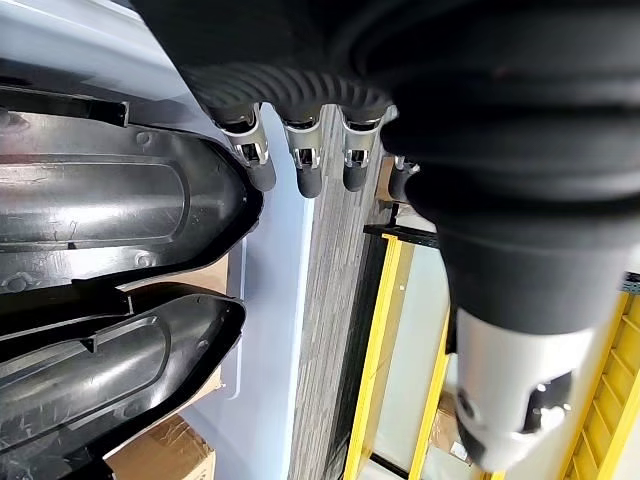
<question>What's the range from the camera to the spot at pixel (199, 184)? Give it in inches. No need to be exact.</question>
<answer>11</answer>
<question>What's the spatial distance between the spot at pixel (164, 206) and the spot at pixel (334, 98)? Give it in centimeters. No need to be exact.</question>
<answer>21</answer>
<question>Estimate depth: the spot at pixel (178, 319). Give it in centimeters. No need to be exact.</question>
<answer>27</answer>
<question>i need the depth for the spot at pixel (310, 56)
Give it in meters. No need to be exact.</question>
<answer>0.07</answer>
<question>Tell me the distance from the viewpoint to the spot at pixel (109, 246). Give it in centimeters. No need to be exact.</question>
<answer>22</answer>
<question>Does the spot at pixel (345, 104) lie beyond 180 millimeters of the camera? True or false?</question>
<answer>False</answer>
